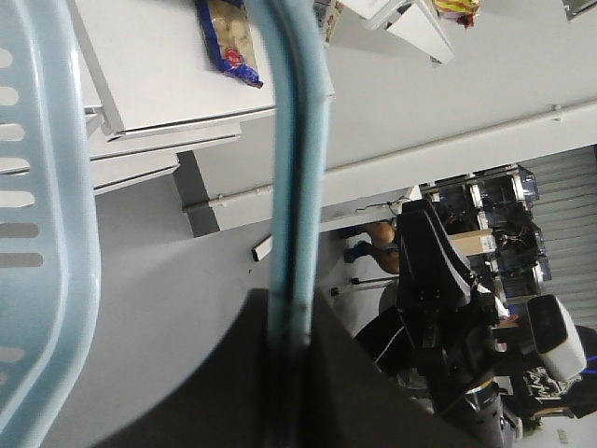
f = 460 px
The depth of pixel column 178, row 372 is 141.8 cm.
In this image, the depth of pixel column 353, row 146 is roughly 134.7 cm.
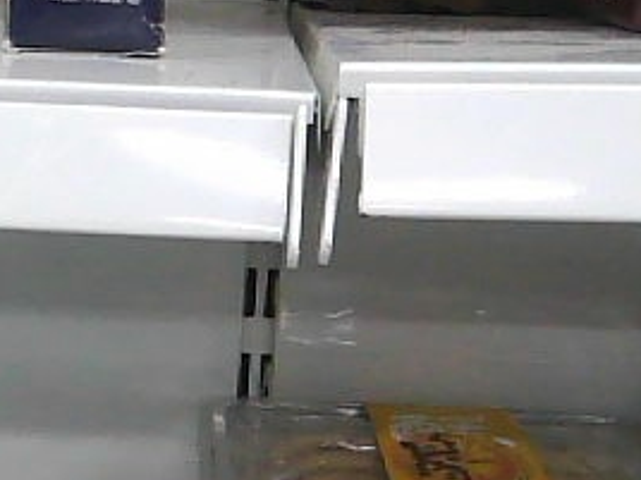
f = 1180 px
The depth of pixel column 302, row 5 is 52.7 cm.
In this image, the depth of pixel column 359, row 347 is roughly 64.9 cm.
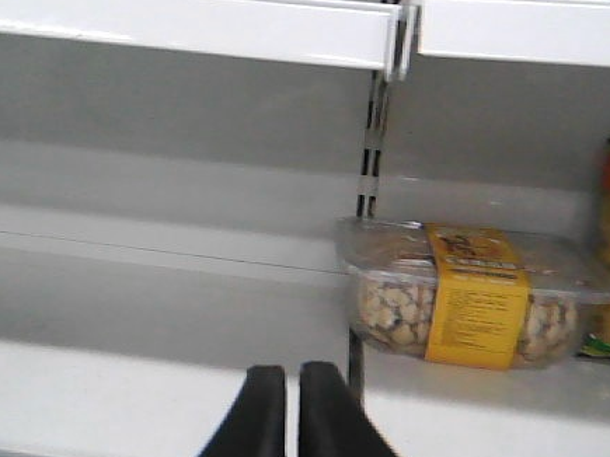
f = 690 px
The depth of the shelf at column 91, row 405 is 51.6 cm.
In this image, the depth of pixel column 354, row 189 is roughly 72.9 cm.
